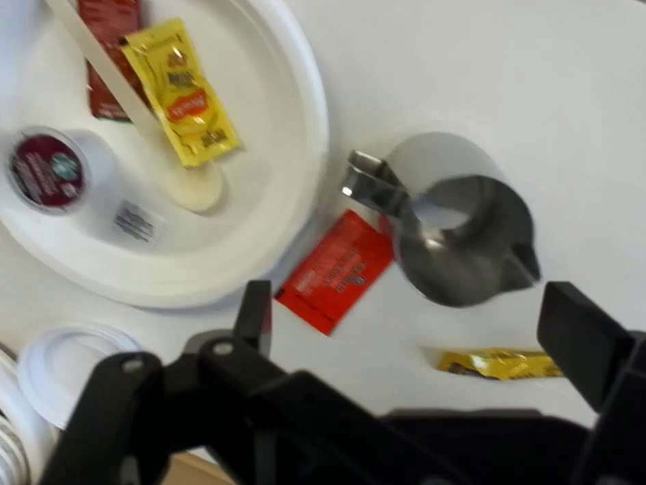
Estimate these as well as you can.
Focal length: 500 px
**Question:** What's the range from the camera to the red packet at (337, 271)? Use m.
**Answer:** 0.342

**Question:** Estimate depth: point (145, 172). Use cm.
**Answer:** 32.0

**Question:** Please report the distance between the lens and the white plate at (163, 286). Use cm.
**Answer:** 33.8

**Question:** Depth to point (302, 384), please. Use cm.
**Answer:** 9.5

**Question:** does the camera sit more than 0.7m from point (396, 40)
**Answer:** No

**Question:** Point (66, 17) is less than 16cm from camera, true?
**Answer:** No

